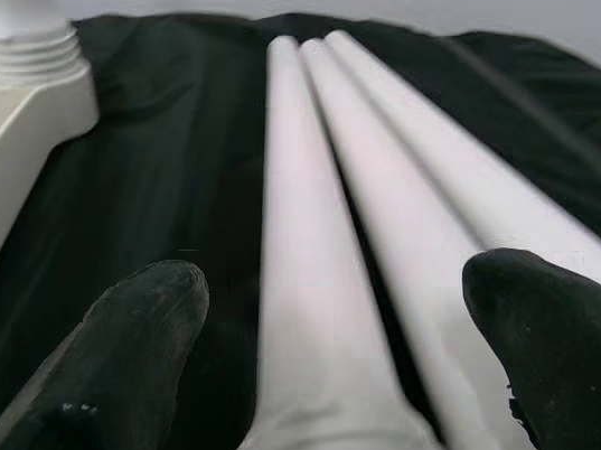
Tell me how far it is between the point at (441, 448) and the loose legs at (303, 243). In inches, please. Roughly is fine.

approx 3 inches

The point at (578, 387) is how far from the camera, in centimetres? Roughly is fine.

Approximately 7 centimetres.

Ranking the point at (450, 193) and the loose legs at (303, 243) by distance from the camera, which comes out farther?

The farther one is the point at (450, 193).

